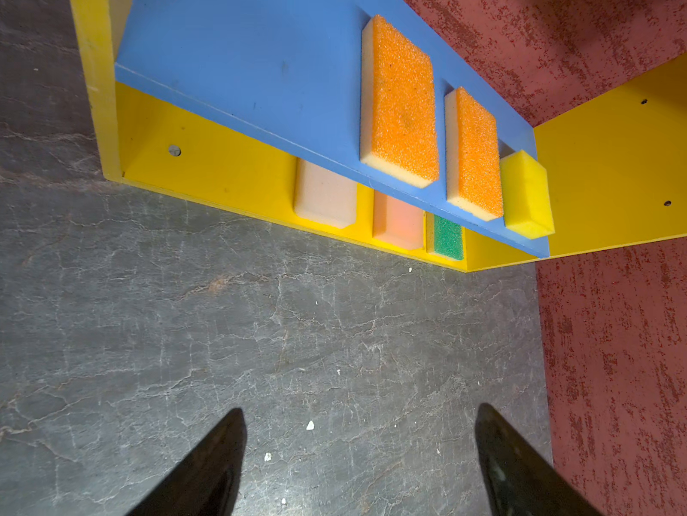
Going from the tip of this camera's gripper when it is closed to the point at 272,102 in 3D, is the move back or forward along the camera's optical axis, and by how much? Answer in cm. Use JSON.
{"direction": "forward", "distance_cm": 9.3}

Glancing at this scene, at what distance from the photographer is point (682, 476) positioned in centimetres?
48.2

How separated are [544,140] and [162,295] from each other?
53.8 cm

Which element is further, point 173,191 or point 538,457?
point 173,191

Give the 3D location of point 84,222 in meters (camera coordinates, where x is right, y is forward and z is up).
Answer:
(-0.203, 0.241, 0.026)

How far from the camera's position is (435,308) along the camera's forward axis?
46.0 centimetres

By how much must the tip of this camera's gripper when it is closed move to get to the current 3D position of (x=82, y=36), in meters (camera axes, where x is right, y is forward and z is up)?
(-0.115, 0.035, 0.138)

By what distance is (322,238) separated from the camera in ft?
1.189

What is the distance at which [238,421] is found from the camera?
92 mm

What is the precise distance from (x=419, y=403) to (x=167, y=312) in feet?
1.097

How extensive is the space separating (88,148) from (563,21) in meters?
0.572

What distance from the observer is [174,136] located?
276 millimetres

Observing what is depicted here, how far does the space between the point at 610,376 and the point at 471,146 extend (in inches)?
25.22

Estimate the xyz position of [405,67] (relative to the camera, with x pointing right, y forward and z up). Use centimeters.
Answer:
(5.2, 23.8, 14.8)

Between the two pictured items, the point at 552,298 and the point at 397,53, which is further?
the point at 552,298

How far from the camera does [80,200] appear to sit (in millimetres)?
243

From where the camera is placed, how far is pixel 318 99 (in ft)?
0.682

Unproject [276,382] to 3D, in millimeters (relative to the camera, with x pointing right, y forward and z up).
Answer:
(-67, 303, -119)

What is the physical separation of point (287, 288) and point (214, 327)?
0.261 ft

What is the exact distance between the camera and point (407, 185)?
9.67 inches

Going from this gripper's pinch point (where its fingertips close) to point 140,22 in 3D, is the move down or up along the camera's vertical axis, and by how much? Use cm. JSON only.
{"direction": "up", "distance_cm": 16.1}

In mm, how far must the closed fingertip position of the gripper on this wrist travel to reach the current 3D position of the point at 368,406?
292

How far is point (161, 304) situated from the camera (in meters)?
0.260

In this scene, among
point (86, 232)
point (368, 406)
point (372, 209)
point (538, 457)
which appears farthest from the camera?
point (372, 209)

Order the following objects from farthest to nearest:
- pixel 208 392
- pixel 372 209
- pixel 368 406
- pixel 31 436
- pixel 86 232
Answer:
pixel 372 209 > pixel 368 406 > pixel 208 392 > pixel 86 232 > pixel 31 436

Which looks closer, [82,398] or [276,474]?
[82,398]

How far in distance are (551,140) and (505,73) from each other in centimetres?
13.4
